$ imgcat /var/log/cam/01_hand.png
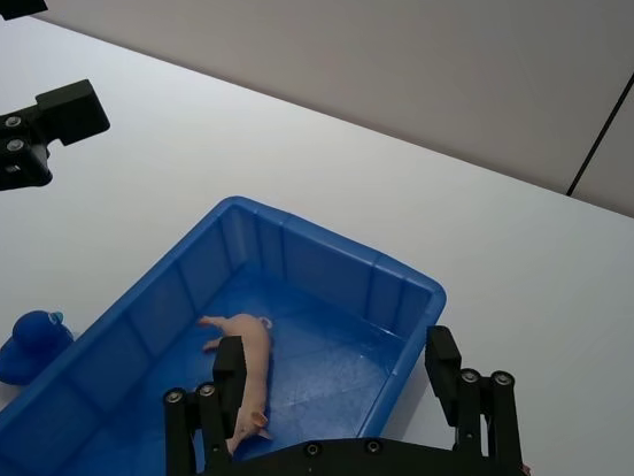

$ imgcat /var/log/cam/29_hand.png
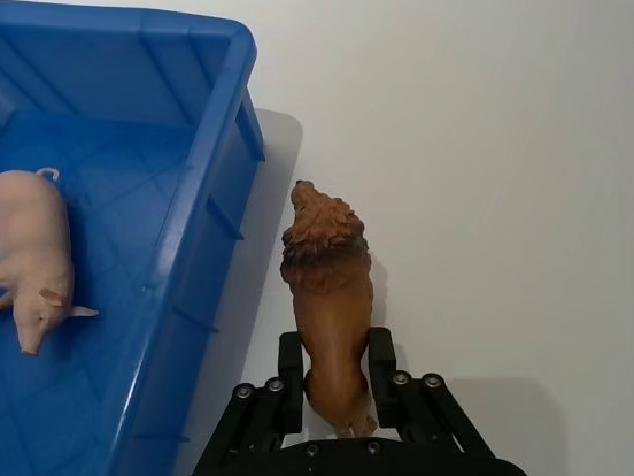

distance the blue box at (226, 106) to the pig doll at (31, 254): 11.2 centimeters
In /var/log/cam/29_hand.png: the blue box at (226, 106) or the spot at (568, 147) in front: the blue box at (226, 106)
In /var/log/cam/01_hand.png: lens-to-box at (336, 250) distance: 31.8 centimeters
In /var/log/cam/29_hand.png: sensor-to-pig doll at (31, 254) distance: 20.2 centimeters
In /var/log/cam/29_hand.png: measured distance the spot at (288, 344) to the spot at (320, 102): 15.2 centimeters
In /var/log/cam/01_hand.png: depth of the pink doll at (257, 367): 30.1 centimeters
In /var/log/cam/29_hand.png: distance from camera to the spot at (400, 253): 22.1 centimeters
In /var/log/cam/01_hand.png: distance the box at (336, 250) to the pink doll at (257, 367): 9.5 centimeters
